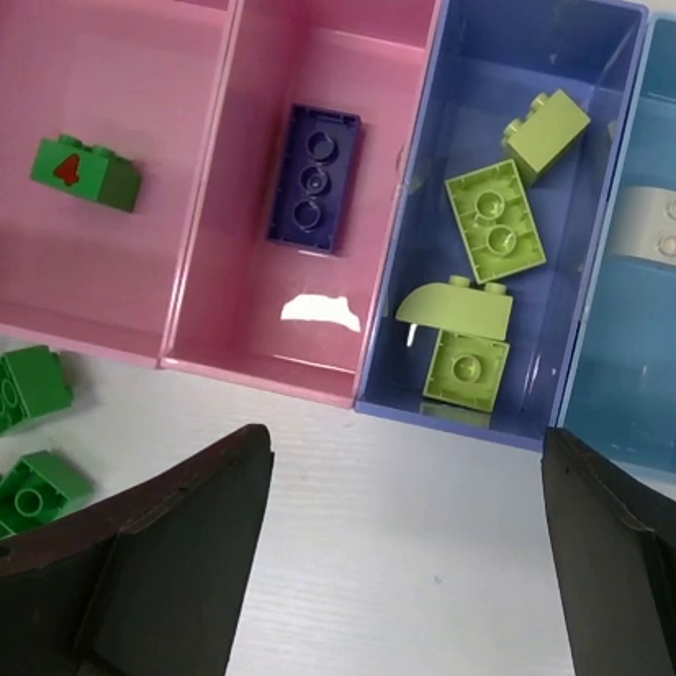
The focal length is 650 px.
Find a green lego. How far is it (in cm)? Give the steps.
Pixel: (71, 167)
Endpoints: (80, 197), (96, 146)
Apparent size = √((96 − 80)² + (197 − 146)²) = 53 px
Real size ≈ 2.4 cm
Distance from the camera = focal length × real size / apparent size = 650 × 2.4 / 53 = 29.4 cm
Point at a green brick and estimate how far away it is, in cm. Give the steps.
Pixel: (23, 388)
Endpoints: (8, 354), (35, 419)
Apparent size = √((35 − 8)² + (419 − 354)²) = 70 px
Real size ≈ 3.1 cm
Distance from the camera = focal length × real size / apparent size = 650 × 3.1 / 70 = 28.8 cm
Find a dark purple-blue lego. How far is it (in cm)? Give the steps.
Pixel: (324, 136)
Endpoints: (301, 246), (328, 112)
Apparent size = √((328 − 301)² + (246 − 112)²) = 137 px
Real size ≈ 6.1 cm
Distance from the camera = focal length × real size / apparent size = 650 × 6.1 / 137 = 28.9 cm
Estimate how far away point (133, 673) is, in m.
0.081
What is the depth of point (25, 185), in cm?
30.7
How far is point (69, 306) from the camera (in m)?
0.309
